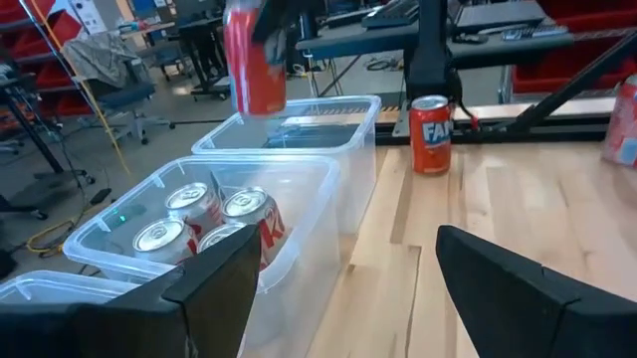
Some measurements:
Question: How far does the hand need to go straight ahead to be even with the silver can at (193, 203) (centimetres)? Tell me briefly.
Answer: The silver can at (193, 203): 26.0cm.

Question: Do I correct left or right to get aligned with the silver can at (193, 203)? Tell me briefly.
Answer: Looks like left.

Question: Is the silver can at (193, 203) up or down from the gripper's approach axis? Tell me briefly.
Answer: You'd move down.

